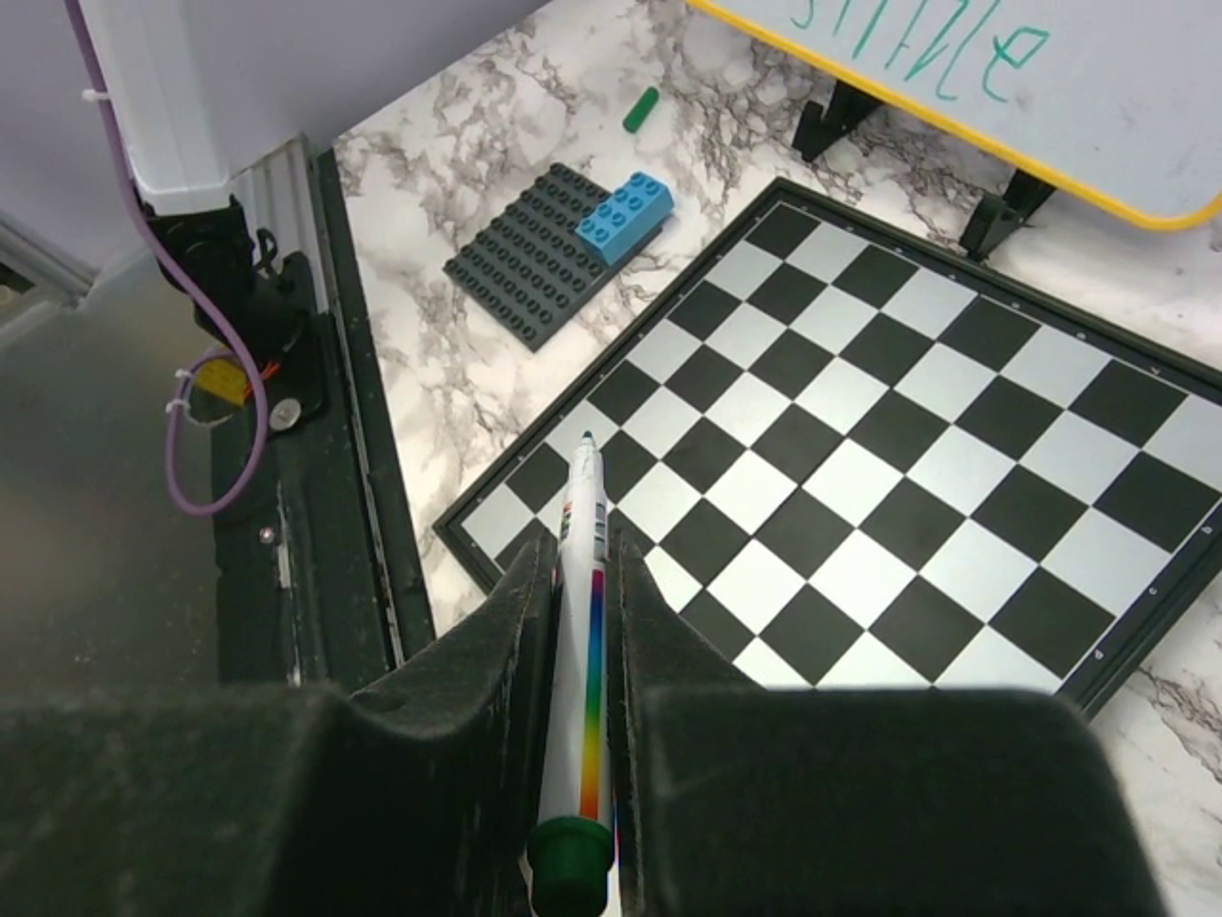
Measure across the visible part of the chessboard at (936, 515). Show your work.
Physical size: about 31.8 cm
Edges: (594, 365), (1173, 620)
Size in pixels = sqrt((1173 - 594)^2 + (620 - 365)^2) = 633 px
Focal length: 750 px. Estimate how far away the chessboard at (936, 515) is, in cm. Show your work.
Depth = focal length * physical size / size in pixels = 750 * 31.8 / 633 = 37.7 cm
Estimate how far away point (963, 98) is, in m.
0.391
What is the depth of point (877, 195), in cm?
47.7
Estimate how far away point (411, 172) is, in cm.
68.4
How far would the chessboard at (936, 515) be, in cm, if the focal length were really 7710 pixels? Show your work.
Depth = focal length * physical size / size in pixels = 7710 * 31.8 / 633 = 387.3 cm
